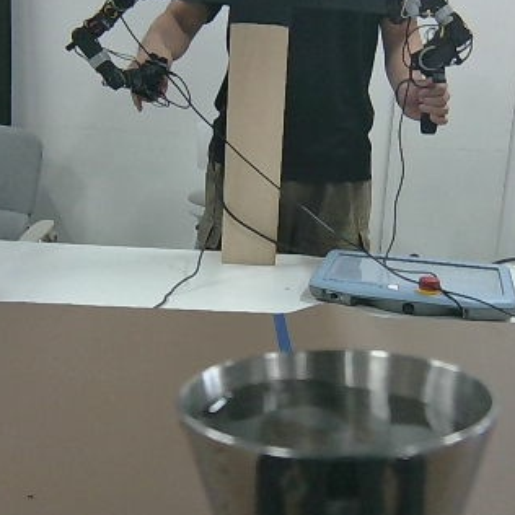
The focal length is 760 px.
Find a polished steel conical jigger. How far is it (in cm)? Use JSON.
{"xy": [370, 497], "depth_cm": 19.3}
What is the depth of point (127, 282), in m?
1.148
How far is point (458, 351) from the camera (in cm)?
62.7
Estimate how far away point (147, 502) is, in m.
0.381
